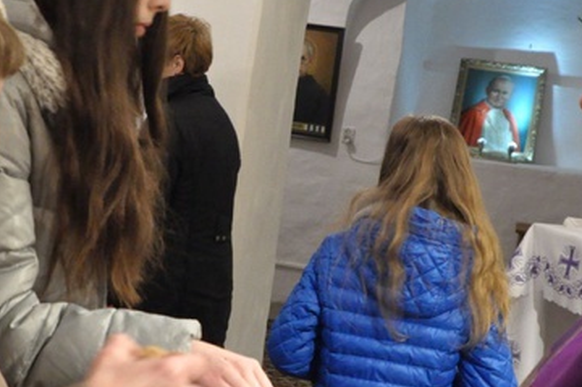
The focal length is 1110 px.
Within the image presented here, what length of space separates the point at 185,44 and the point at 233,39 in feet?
4.52

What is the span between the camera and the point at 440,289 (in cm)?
308

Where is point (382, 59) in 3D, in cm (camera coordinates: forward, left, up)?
(1122, -90, 133)

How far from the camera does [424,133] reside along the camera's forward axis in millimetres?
3223

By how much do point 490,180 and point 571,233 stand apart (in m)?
6.79

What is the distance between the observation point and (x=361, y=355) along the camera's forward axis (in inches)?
122

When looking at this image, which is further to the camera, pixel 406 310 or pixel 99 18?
pixel 406 310

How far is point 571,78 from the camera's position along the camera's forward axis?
456 inches

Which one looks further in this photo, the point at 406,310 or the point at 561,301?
the point at 561,301

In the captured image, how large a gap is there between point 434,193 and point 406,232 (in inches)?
6.7

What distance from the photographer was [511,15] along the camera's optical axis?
1162 cm

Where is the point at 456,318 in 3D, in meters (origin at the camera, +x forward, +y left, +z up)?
(3.13, -0.46, -0.35)

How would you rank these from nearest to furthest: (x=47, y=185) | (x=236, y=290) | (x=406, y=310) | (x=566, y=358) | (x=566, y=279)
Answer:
(x=566, y=358) < (x=47, y=185) < (x=406, y=310) < (x=566, y=279) < (x=236, y=290)

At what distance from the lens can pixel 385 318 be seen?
10.1ft

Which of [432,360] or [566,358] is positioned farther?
[432,360]

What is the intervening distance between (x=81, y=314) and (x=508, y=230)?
9.79m

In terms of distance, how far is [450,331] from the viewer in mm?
3125

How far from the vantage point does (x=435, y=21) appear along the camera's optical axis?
11.6 metres

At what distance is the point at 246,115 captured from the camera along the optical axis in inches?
208

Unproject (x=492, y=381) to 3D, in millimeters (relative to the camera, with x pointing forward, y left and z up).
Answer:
(3254, -585, -547)

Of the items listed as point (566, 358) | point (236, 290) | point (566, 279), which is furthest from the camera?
point (236, 290)

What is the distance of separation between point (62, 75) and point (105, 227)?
0.85ft

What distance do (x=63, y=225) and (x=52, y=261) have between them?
0.06m
